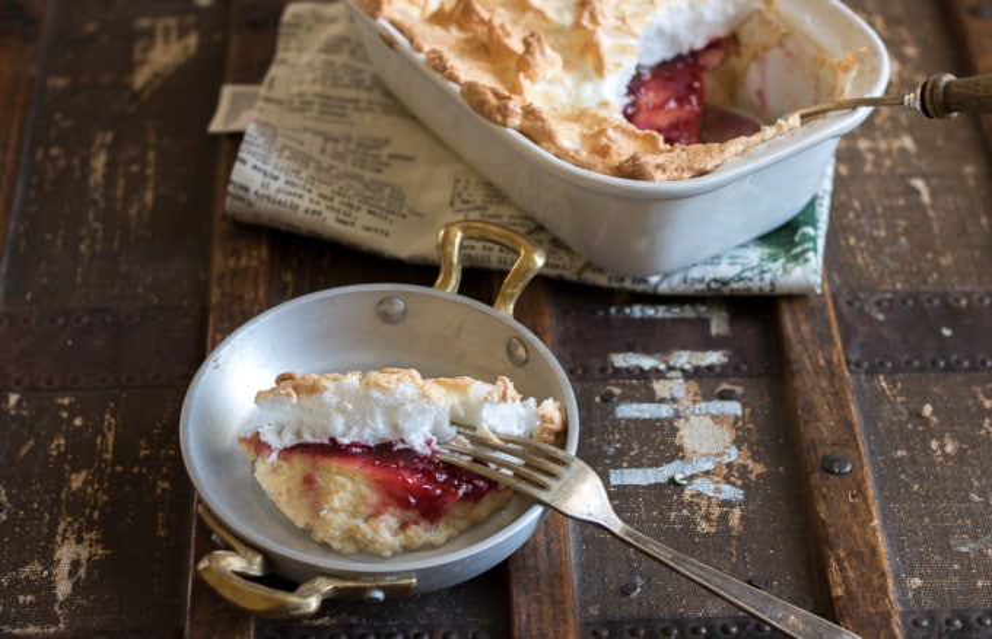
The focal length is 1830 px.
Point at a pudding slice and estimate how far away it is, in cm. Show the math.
Pixel: (384, 454)
Opposite edges: (253, 463), (556, 436)
Size in pixels = sqrt((556 - 253)^2 + (463 - 436)^2) = 304 px
Physical size: about 11.0 cm
Depth = focal length * physical size / size in pixels = 1830 * 11.0 / 304 = 66.2 cm
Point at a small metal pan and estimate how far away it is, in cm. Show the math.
Pixel: (361, 347)
Opposite edges: (203, 575), (539, 248)
Size in pixels = sqrt((539 - 203)^2 + (575 - 248)^2) = 469 px
Physical size: about 18.0 cm
Depth = focal length * physical size / size in pixels = 1830 * 18.0 / 469 = 70.2 cm
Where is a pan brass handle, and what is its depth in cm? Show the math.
Pixel: (279, 598)
Opposite edges: (197, 563), (407, 593)
Size in pixels = sqrt((407 - 197)^2 + (593 - 563)^2) = 212 px
Physical size: about 7.2 cm
Depth = focal length * physical size / size in pixels = 1830 * 7.2 / 212 = 62.2 cm
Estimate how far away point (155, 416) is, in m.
0.735
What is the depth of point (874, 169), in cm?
84.2
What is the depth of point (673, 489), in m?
0.708
